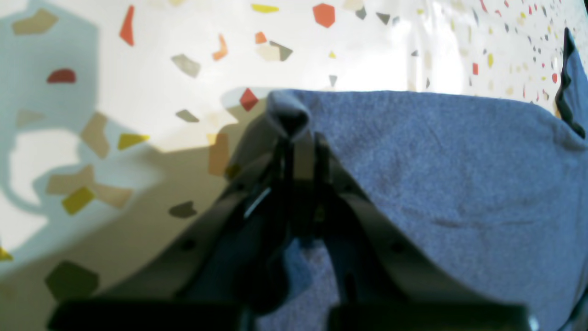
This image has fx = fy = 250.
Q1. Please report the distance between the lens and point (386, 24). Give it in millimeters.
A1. 180 millimeters.

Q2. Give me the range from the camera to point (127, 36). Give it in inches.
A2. 4 inches.

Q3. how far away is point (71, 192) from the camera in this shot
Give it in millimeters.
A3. 95 millimeters.

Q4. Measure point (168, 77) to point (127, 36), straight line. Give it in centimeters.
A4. 2 centimeters.

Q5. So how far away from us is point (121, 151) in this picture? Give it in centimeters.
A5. 10 centimeters.

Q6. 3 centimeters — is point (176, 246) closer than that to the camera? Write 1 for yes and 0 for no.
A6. 0

